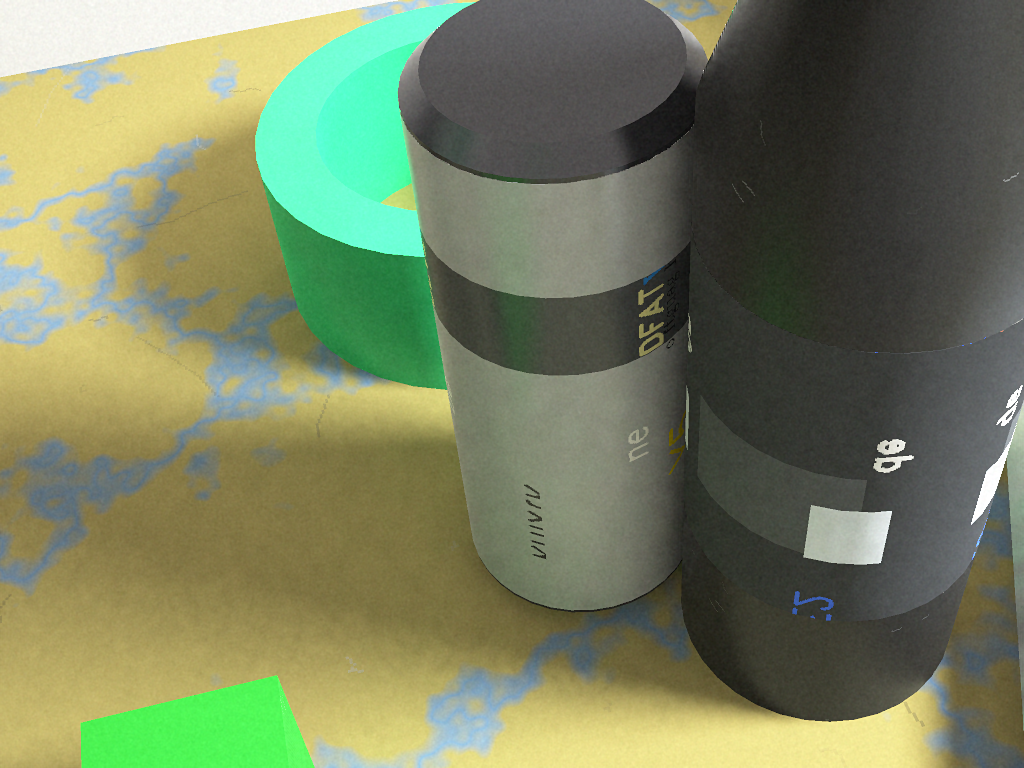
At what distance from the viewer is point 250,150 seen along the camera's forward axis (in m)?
0.434

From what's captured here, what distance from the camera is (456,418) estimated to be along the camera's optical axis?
0.918 feet

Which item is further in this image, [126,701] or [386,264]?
[386,264]

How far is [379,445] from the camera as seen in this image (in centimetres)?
34.9

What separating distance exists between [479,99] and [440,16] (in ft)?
0.594

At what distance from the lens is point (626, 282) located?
23.2 centimetres

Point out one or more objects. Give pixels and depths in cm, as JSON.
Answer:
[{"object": "can", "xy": [561, 282], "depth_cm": 22.9}]

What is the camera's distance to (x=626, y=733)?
0.951 ft

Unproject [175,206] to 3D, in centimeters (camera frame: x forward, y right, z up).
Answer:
(41.9, -10.4, 5.5)

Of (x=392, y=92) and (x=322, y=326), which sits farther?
(x=392, y=92)

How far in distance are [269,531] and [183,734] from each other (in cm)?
8.7

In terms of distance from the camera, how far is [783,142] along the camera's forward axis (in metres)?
0.188

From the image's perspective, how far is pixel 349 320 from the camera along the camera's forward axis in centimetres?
35.3

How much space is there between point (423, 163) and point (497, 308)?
0.029 metres

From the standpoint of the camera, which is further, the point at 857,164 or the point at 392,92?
the point at 392,92

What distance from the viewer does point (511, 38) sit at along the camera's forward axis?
231 mm

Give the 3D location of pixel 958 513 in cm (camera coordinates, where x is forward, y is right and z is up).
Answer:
(24.0, 7.9, -2.3)

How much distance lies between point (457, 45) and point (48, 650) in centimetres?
17.6
